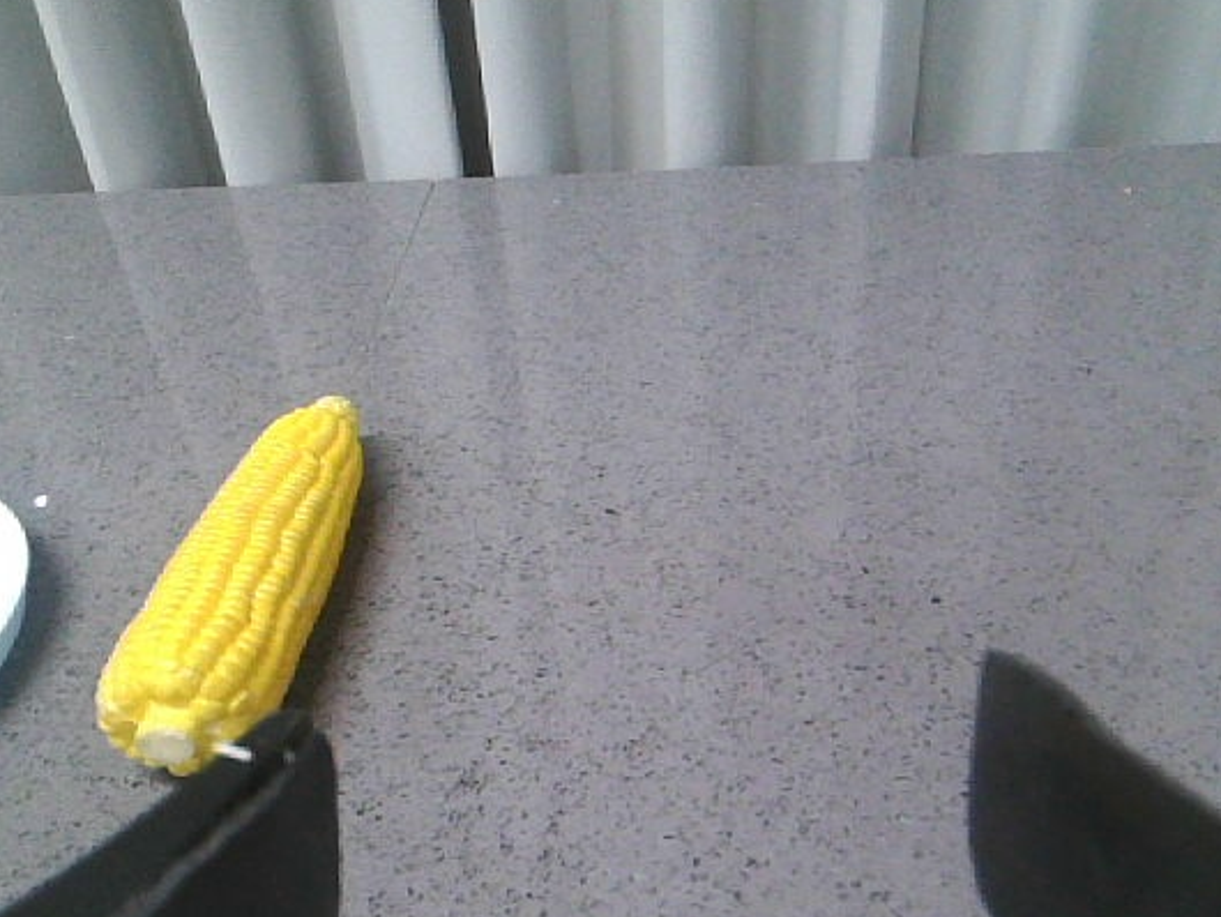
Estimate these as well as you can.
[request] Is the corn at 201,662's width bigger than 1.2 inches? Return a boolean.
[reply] true
